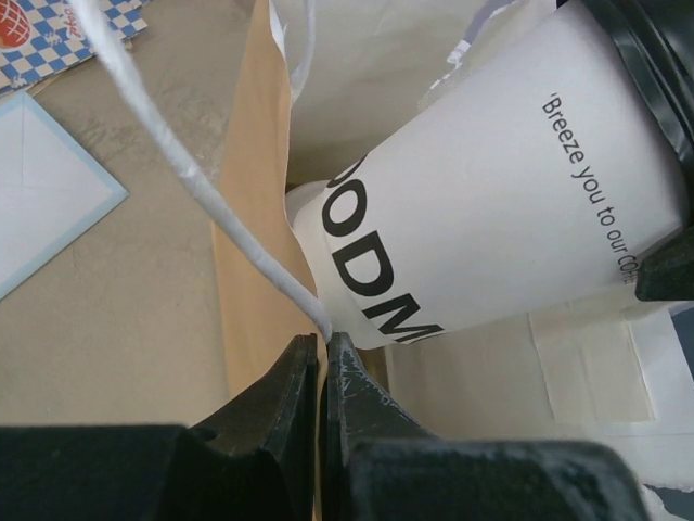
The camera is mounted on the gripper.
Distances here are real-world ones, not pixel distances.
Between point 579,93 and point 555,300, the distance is 0.056 m.
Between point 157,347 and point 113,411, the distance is 0.055 m.
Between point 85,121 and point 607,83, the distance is 0.426 m.
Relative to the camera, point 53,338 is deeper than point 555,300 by 0.212 m.
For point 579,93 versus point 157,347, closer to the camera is point 579,93.
